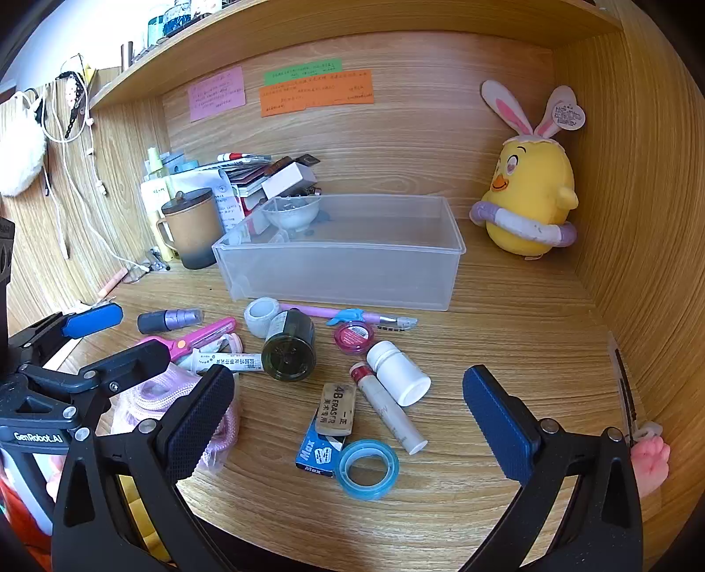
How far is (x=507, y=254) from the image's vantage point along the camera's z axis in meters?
0.347

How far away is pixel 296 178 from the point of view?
16.10 inches

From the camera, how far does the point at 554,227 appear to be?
0.248 m

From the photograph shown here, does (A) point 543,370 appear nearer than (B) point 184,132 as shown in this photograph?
Yes

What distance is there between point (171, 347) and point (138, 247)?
378 millimetres

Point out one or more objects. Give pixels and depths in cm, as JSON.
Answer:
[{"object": "grey eraser", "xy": [336, 409], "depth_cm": 17.3}, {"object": "white pill bottle", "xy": [398, 372], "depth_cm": 18.4}, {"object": "blue tape roll", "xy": [368, 468], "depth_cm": 15.1}]

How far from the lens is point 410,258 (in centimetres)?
23.8

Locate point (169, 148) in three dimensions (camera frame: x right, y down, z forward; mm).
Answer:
(-414, -338, 472)

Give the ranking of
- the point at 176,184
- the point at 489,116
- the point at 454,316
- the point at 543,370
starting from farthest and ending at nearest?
the point at 176,184 > the point at 489,116 > the point at 454,316 > the point at 543,370

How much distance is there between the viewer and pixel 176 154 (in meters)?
0.443

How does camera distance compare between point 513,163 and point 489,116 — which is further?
point 489,116

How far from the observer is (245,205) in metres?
0.418

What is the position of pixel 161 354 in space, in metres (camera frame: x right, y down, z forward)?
(-0.097, 0.033, 0.115)

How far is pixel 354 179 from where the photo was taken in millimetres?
460

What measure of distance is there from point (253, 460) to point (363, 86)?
1.668 feet

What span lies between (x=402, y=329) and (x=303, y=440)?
0.135 meters

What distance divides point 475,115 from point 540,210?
20.6 centimetres

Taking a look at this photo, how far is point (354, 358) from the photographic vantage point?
9.15 inches
